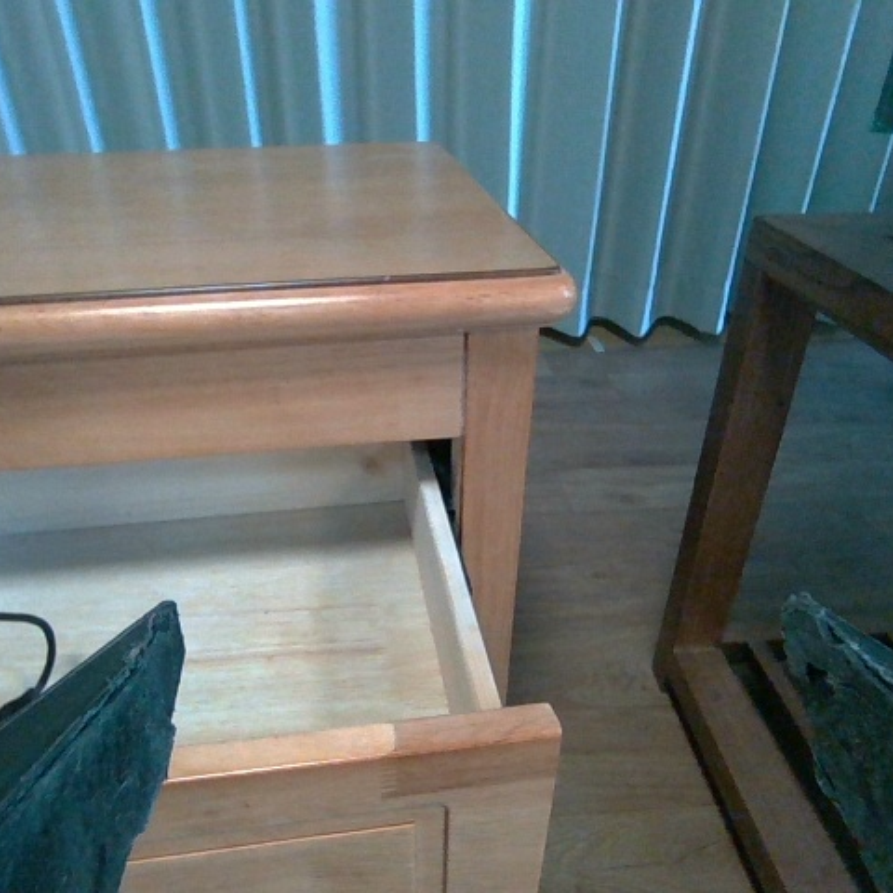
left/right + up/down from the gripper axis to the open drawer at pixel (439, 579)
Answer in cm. 0.6 cm right / 17.9 cm down.
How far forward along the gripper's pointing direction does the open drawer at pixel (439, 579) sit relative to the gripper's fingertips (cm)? 22.6 cm.
